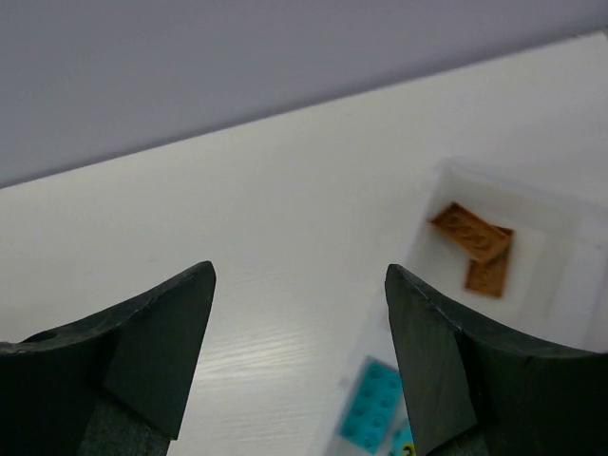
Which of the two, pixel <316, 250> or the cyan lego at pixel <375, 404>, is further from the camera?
Pixel <316, 250>
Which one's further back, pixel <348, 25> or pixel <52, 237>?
Pixel <52, 237>
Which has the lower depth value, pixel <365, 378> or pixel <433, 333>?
Pixel <433, 333>
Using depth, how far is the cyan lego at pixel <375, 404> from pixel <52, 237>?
41.4 cm
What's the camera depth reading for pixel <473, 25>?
35.5 cm
